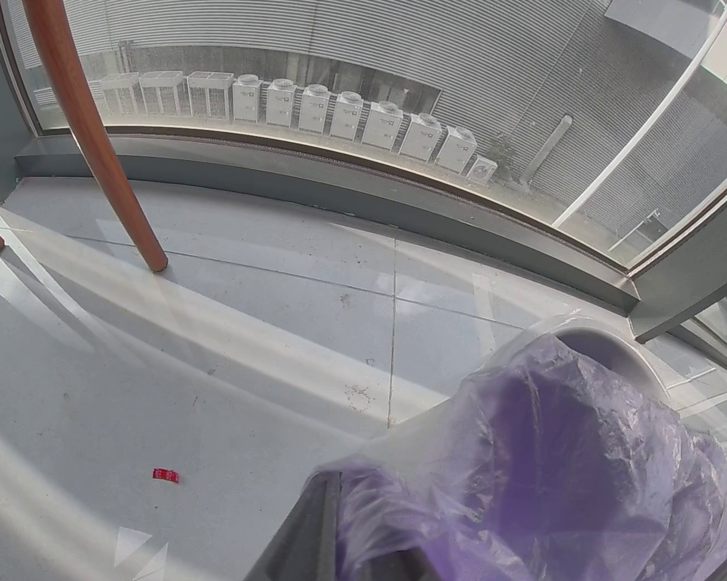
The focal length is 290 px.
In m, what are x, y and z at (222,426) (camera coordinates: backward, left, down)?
(-0.258, 0.144, 0.139)

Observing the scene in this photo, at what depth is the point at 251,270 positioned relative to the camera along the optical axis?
366 millimetres

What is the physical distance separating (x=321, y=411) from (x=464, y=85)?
464 millimetres

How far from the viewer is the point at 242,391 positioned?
284mm

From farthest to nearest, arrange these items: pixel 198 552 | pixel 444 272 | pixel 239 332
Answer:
pixel 444 272 > pixel 239 332 > pixel 198 552

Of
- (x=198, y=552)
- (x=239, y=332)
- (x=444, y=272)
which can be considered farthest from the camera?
(x=444, y=272)

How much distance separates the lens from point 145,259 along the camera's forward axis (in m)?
0.302

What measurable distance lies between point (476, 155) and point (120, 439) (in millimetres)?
619

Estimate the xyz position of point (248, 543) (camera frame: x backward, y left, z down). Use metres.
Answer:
(-0.204, 0.107, 0.243)

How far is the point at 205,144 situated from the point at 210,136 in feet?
0.078

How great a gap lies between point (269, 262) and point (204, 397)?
0.625 feet

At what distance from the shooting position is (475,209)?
0.496m

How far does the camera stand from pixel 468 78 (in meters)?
0.354

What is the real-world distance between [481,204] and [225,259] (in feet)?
1.431

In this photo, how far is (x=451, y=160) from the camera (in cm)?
46.3

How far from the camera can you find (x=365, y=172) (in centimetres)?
46.2

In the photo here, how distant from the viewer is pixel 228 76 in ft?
1.169

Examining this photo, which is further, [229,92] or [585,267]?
[585,267]

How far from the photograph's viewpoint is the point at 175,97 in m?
0.370

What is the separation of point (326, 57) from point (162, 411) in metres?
0.483

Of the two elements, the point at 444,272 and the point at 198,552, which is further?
the point at 444,272

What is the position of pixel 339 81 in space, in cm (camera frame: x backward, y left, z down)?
(-37.1, 2.8, -29.8)

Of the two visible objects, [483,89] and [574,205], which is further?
[574,205]
